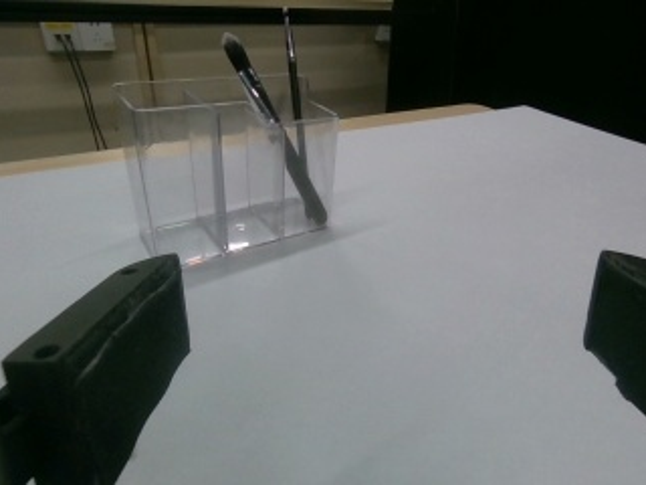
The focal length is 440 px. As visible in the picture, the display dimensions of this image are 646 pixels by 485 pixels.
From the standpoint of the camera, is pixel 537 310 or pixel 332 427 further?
pixel 537 310

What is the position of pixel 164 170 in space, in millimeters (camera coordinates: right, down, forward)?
(-87, -40, 246)

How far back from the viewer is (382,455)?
0.180 metres

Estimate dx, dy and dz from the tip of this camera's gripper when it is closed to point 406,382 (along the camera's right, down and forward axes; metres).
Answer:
(0.026, 0.061, 0.099)

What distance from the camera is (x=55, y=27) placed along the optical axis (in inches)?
46.43

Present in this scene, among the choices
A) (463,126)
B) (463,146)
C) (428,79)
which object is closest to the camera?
(463,146)

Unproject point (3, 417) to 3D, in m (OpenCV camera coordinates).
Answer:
(-0.042, 0.023, 0.060)

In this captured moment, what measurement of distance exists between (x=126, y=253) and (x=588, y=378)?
0.928 ft

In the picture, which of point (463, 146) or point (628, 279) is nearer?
point (628, 279)

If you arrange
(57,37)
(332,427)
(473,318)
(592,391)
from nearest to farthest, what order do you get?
(332,427), (592,391), (473,318), (57,37)

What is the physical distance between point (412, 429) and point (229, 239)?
0.537 ft

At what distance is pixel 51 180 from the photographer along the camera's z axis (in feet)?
1.233

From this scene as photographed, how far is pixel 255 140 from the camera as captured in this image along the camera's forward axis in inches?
10.42

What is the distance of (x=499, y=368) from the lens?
222 millimetres

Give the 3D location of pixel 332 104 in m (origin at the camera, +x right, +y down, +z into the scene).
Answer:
(0.040, -0.580, 1.838)

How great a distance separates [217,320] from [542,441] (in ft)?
0.559

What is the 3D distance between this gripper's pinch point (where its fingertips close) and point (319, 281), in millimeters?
166

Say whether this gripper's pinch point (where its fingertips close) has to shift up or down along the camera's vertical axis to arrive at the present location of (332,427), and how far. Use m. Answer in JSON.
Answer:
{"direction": "down", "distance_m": 0.073}

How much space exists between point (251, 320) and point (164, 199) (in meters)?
0.085

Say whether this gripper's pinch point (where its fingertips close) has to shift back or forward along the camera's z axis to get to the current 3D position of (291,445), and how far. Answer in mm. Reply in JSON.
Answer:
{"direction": "forward", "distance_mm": 69}

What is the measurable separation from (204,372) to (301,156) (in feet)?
0.481

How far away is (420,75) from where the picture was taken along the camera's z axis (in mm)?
1475

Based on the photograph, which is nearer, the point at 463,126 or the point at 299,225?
the point at 299,225

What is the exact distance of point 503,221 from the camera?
14.21 inches

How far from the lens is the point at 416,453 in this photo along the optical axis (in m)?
0.181

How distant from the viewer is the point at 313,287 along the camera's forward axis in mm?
272

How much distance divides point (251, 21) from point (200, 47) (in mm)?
416
